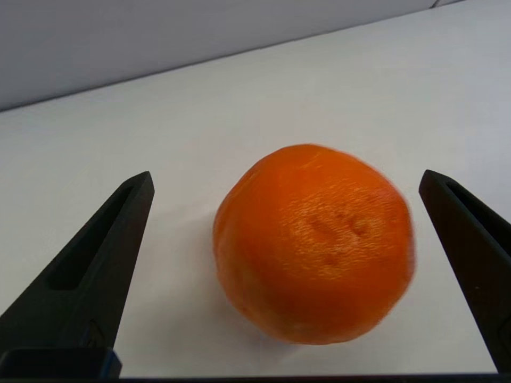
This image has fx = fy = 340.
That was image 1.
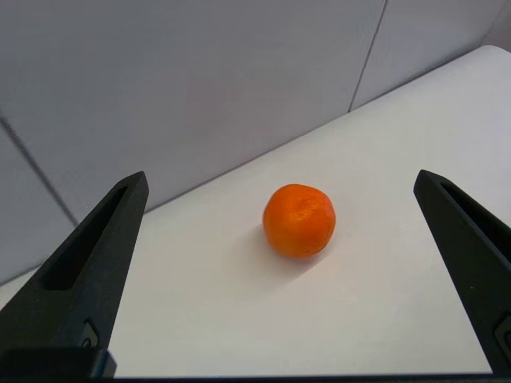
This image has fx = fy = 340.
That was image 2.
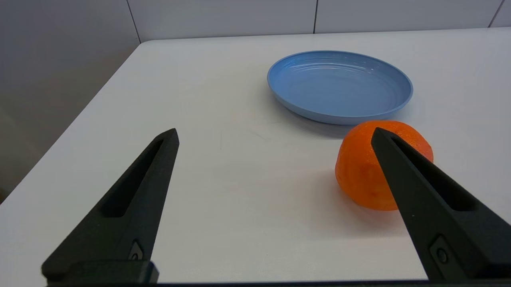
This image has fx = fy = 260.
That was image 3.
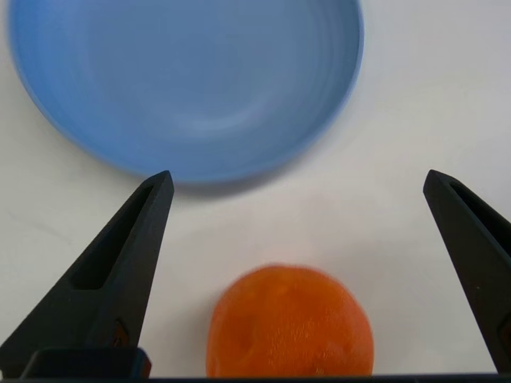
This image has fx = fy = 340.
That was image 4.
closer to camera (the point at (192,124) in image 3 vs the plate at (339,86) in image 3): The point at (192,124) in image 3.
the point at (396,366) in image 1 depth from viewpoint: 16.8 cm.
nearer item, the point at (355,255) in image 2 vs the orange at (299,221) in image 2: The orange at (299,221) in image 2.
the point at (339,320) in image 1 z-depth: 10.3 cm.
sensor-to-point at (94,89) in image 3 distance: 67.1 cm.
